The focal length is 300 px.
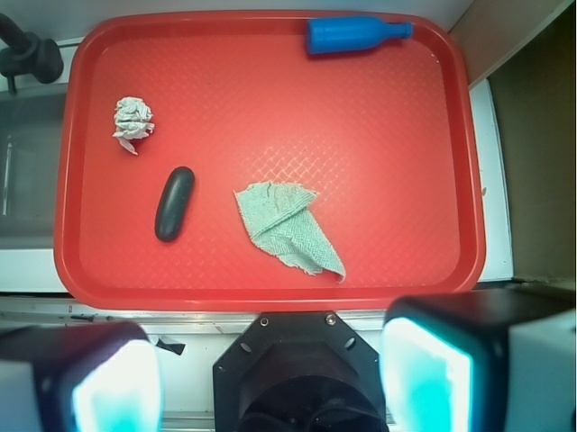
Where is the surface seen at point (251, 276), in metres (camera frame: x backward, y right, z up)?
(-0.325, -0.025, -0.062)

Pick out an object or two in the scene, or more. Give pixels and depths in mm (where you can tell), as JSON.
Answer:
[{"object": "tray", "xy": [270, 292]}, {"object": "white paper", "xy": [132, 121], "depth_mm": 320}]

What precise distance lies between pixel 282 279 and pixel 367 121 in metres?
0.205

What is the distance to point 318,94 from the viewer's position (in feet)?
1.120

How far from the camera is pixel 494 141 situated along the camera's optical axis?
35.0 centimetres

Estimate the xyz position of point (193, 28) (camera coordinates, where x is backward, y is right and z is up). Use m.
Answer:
(-0.339, -0.095, 0.227)

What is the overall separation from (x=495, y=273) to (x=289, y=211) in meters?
0.259

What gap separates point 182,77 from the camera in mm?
341

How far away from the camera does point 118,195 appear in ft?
1.086

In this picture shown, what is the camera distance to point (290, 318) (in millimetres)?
288

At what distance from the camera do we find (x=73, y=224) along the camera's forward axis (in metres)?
0.317

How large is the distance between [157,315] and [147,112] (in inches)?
8.84

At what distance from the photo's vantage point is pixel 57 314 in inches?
12.78

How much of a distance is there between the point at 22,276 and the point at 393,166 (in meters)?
0.454

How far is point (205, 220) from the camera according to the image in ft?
1.082
